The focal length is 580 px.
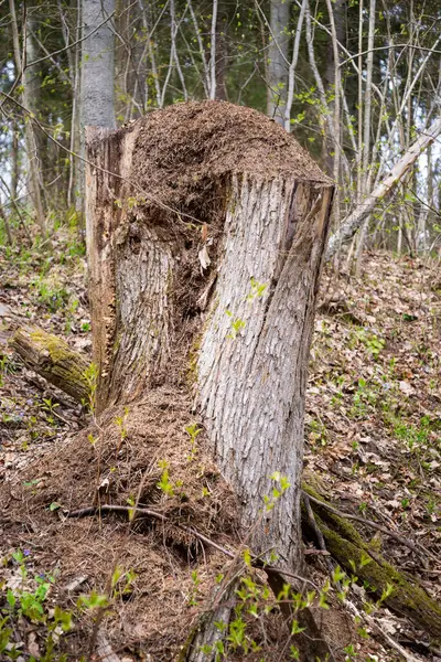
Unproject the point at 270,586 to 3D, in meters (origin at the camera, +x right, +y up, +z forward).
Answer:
(0.23, -1.17, 2.68)

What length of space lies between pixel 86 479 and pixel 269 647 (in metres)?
1.28

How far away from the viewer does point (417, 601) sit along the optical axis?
138 inches

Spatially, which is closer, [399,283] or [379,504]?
[379,504]

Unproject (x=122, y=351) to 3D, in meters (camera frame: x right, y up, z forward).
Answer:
(-0.61, -0.13, 3.66)

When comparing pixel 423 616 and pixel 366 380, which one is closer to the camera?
pixel 423 616

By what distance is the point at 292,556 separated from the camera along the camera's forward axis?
10.1 ft

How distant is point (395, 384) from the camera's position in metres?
6.62

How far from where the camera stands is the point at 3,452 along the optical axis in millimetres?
4027

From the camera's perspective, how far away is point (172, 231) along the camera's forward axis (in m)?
3.57

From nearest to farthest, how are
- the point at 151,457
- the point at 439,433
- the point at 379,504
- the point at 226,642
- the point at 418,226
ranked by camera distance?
1. the point at 226,642
2. the point at 151,457
3. the point at 379,504
4. the point at 439,433
5. the point at 418,226

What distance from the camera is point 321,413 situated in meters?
5.78

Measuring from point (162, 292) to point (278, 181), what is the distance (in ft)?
3.22

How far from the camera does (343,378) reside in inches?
254

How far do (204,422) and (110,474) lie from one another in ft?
1.84

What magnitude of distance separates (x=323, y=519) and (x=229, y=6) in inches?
540

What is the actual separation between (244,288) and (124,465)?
3.70 ft

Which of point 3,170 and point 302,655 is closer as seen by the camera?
point 302,655

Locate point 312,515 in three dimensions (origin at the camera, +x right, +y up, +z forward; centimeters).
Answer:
(57, -115, 362)

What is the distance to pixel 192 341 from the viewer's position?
344cm

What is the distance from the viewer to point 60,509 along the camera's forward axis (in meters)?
3.13

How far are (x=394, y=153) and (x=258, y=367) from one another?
7.06m

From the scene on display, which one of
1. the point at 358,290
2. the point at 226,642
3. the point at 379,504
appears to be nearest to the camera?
the point at 226,642
